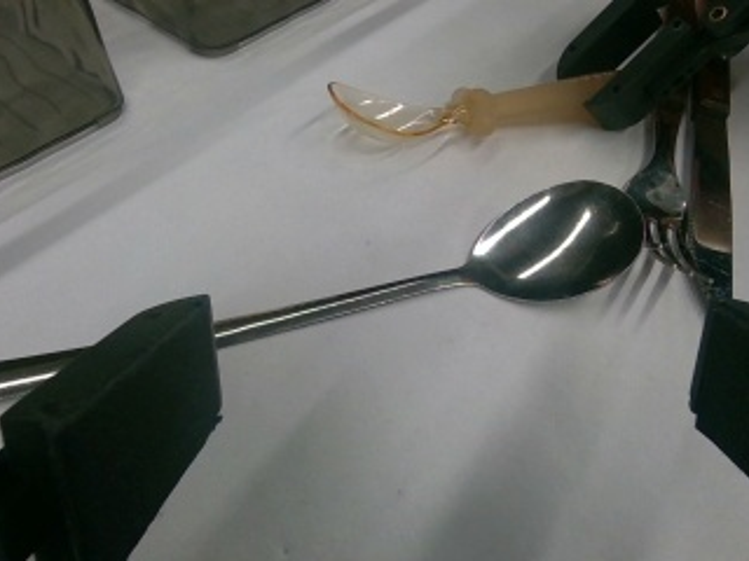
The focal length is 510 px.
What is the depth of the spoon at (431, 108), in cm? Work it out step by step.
Real span ≈ 9.3 cm
Opposite edges: (343, 111), (582, 103)
Span in the image = √((582 − 343)² + (111 − 103)²) = 239 px
Depth = focal length × real span / span in the image = 510 × 9.3 / 239 = 19.8 cm
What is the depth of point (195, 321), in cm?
7.9
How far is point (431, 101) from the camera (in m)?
0.200
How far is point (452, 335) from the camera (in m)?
0.142
